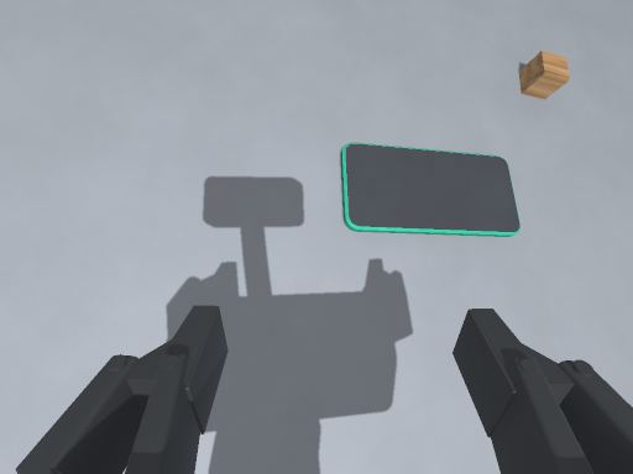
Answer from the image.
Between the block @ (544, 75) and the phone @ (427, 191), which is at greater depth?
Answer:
the block
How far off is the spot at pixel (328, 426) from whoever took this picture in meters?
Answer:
approximately 0.191 m
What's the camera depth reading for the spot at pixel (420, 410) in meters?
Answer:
approximately 0.204 m
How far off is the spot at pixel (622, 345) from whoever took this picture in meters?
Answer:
approximately 0.247 m
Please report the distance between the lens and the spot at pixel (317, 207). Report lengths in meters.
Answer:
approximately 0.227 m
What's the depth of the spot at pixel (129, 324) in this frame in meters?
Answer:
approximately 0.184 m
